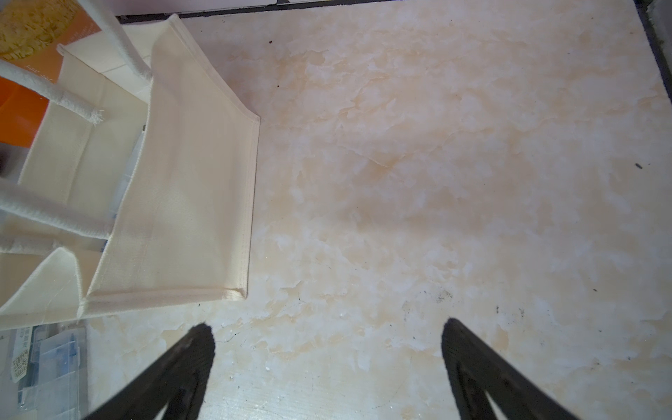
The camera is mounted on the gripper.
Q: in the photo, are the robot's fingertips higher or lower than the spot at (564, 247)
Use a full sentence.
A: The robot's fingertips are lower in the photo.
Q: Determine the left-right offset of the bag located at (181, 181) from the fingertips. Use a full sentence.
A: Seen from the wrist camera, the bag located at (181, 181) is offset from the fingertips by 132 mm left.
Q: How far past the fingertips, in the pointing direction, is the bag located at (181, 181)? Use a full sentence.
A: In the pointing direction, the distance still to close between the jaws and the bag located at (181, 181) is 132 mm.
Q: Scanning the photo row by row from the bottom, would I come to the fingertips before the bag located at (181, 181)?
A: Yes.
